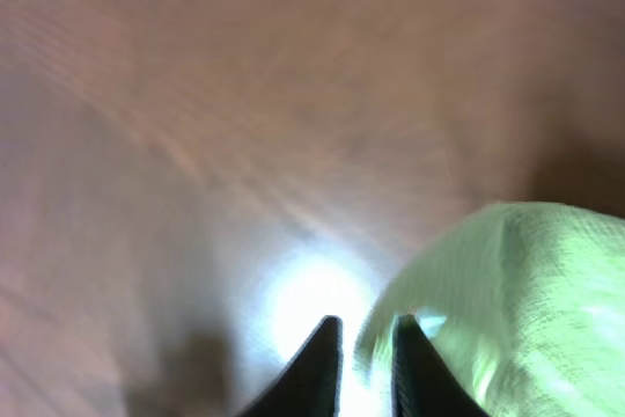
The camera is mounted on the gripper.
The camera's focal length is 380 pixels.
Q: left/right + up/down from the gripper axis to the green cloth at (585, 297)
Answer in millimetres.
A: You'd move 125 mm right and 65 mm down.
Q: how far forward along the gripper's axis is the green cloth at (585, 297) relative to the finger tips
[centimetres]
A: Around 10.3 cm to go.
